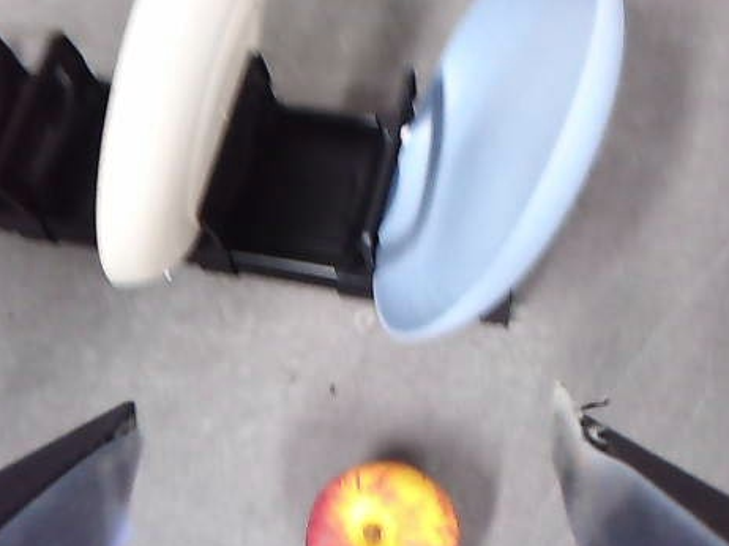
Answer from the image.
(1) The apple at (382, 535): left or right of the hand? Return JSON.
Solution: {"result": "right"}
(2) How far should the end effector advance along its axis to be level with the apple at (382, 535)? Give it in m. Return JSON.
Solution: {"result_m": 0.139}
